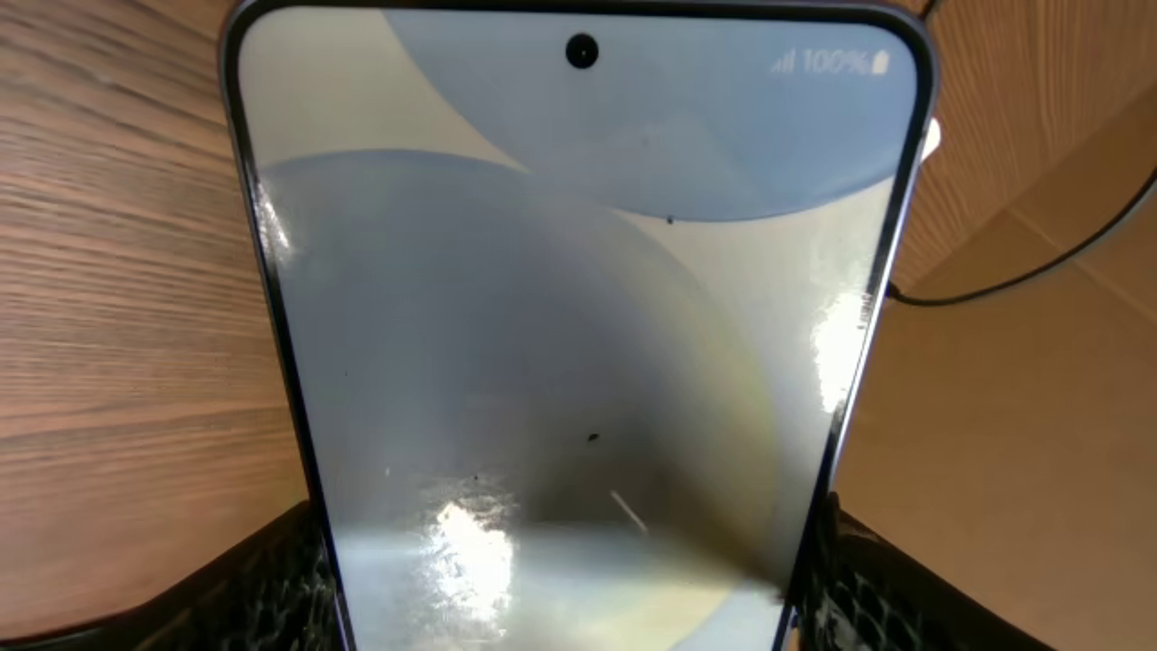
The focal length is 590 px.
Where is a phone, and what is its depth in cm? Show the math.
Location: (581, 188)
Edges: (275, 325), (872, 325)
Apparent size = 872 - 275 = 597 px
Actual size ≈ 7.4 cm
Distance from the camera = focal length × actual size / apparent size = 590 × 7.4 / 597 = 7.3 cm
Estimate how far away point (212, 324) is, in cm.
21.9
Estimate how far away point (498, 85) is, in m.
0.062
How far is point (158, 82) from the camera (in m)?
0.152
